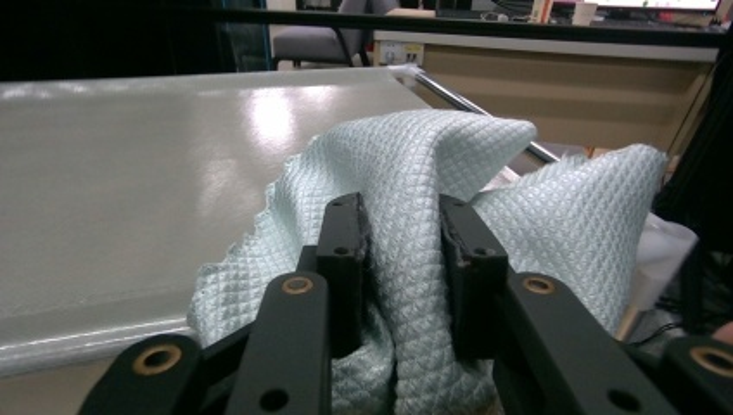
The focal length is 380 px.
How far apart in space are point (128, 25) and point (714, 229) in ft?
6.548

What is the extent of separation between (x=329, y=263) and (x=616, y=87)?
1.657m

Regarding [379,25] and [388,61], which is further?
[388,61]

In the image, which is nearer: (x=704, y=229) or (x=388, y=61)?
(x=704, y=229)

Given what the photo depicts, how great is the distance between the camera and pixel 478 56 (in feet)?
4.600

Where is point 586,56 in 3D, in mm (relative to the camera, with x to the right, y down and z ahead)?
(794, -541, 1338)

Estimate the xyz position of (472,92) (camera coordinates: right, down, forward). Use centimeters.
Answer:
(41.9, -44.8, 146.6)

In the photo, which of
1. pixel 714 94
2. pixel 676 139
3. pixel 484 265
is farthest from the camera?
pixel 676 139

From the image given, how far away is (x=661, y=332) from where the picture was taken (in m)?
1.122

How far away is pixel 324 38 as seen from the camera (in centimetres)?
314.5

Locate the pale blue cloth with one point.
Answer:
(407,284)

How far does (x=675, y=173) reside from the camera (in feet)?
3.804

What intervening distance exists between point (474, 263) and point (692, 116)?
1.763 meters

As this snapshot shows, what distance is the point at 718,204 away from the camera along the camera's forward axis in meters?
1.122

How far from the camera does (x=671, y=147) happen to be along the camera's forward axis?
4.681 feet

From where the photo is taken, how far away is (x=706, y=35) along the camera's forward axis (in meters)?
0.994

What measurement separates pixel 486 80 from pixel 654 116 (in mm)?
635

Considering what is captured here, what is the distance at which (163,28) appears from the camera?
1.278 meters
